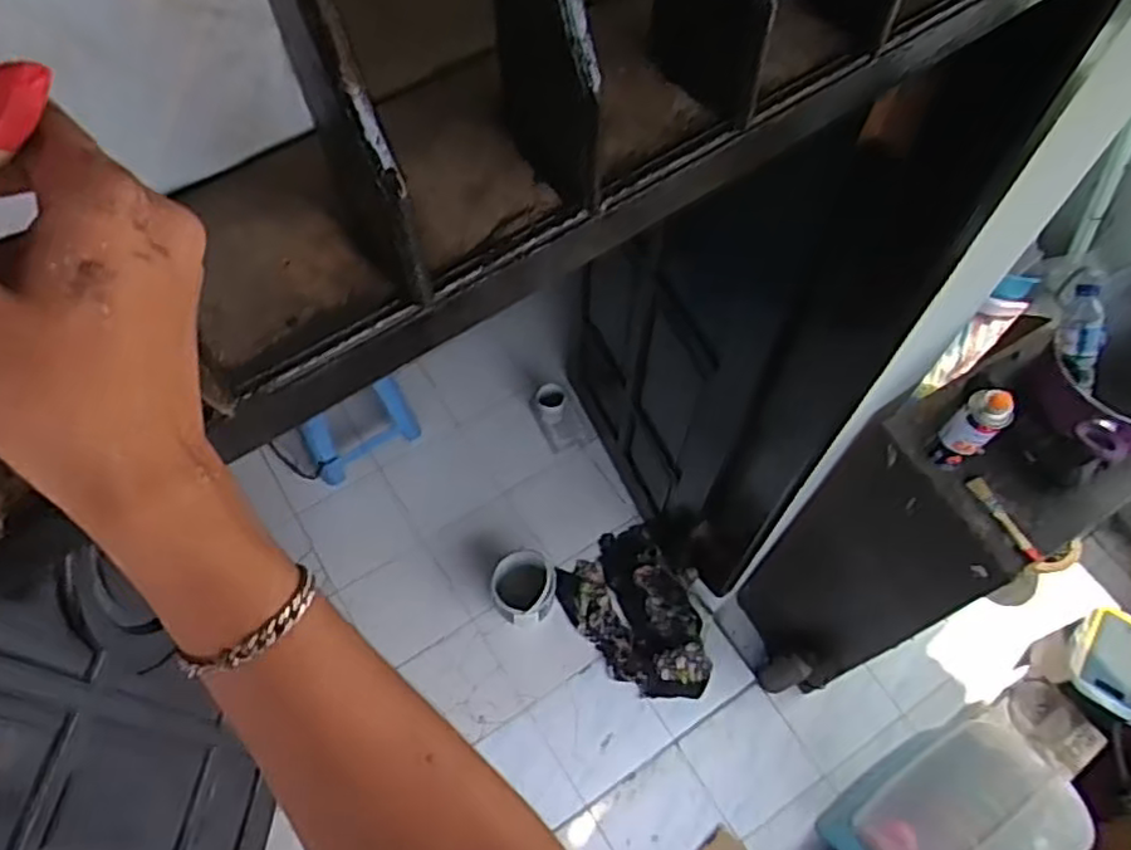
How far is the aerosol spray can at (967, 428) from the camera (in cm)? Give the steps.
Endpoints: (935, 465), (1009, 391)
Physical size ≈ 17.9 cm
Size in pixels = √((1009 - 935)² + (465 - 391)²) = 105 px
Focal length ≈ 790 px
Depth = focal length · physical size / size in pixels = 790 · 17.9 / 105 = 134.7 cm
